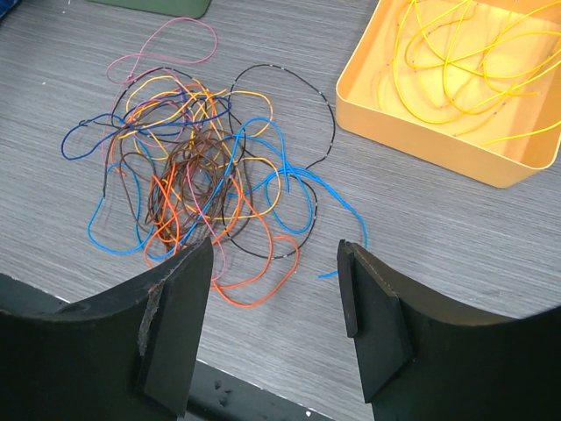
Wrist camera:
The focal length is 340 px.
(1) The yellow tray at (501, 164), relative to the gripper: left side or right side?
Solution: right
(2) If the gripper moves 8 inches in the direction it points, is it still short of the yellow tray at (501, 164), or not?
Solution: No.
